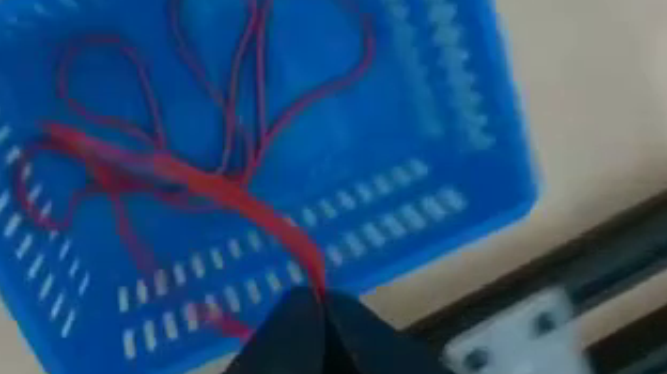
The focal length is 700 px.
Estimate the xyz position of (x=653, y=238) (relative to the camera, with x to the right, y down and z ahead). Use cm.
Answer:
(12.5, 2.0, 28.6)

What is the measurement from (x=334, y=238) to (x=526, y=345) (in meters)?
0.098

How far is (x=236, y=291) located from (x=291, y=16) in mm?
93

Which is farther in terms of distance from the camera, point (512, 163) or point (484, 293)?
point (484, 293)

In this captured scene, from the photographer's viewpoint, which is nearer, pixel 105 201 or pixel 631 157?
pixel 105 201

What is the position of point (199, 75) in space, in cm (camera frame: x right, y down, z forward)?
(-4.5, -3.7, 22.8)

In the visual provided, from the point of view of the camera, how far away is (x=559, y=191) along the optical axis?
290 millimetres

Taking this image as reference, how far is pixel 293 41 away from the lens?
0.235m

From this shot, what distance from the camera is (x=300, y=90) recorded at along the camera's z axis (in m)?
0.241

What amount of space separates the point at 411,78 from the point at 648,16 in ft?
0.342

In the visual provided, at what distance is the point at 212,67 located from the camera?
0.229 metres

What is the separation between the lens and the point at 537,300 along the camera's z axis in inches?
10.67

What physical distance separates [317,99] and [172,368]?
104mm

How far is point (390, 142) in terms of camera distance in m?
0.256

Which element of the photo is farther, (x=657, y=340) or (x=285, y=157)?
(x=657, y=340)

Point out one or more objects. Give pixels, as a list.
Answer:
- red rubber band [193,193]

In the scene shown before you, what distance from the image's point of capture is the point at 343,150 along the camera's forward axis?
0.252 meters

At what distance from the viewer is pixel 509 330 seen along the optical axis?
27.1cm
